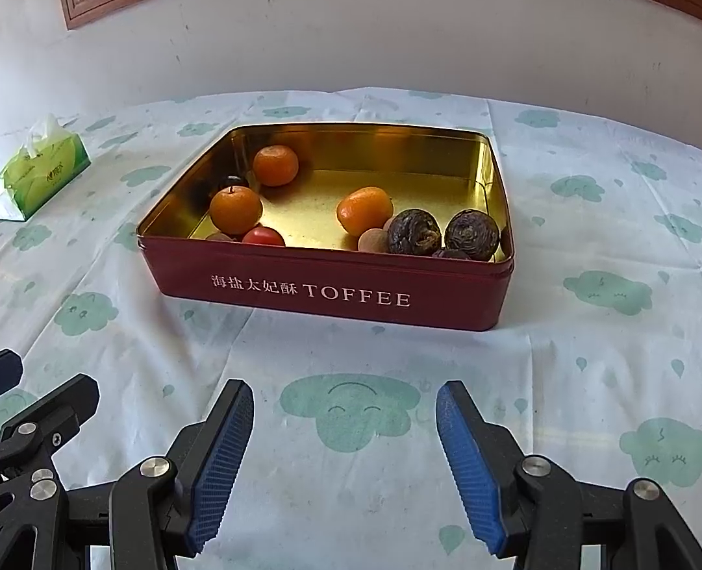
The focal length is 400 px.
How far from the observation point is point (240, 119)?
1.658ft

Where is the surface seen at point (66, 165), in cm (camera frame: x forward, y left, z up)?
(41.1, 37.2, 15.7)

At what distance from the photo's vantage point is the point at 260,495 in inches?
6.46

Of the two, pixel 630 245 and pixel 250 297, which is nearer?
pixel 250 297

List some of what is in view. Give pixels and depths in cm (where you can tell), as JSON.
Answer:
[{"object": "small red fruit", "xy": [263, 236]}, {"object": "green tissue box", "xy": [38, 176], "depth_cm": 37.2}, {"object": "red TOFFEE tin", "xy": [346, 293], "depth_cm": 22.4}]

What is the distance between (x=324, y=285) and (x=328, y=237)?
0.083 m

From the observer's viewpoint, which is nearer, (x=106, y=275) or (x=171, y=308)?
(x=171, y=308)

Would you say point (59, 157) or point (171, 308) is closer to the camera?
point (171, 308)

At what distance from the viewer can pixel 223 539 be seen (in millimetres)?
147

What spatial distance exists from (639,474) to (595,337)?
92 mm

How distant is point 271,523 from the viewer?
0.504ft

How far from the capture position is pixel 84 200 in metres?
0.383

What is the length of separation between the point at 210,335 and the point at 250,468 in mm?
91

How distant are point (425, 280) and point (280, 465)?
0.119 metres

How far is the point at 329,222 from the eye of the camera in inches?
12.26

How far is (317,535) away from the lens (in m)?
0.150

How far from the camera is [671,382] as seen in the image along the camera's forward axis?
184 millimetres

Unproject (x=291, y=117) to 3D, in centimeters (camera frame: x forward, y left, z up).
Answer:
(49.5, 7.9, 22.2)
